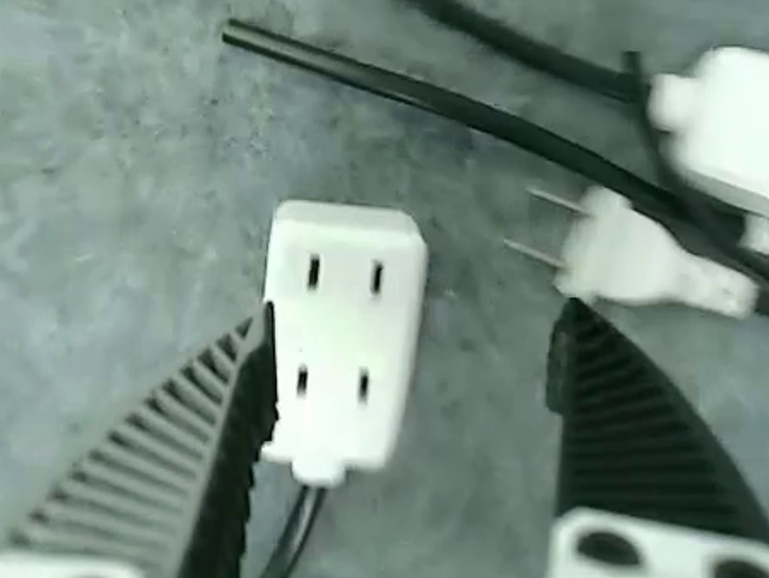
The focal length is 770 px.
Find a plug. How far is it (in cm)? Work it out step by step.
Pixel: (621, 257)
Edges: (608, 300), (657, 224)
Apparent size = sqrt((657 - 608)^2 + (300 - 224)^2) = 90 px
Real size: about 2.0 cm
Depth = focal length * real size / apparent size = 770 * 2.0 / 90 = 17.1 cm
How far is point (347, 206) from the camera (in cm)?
15.9
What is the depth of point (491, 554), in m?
0.180
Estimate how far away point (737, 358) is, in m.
0.186
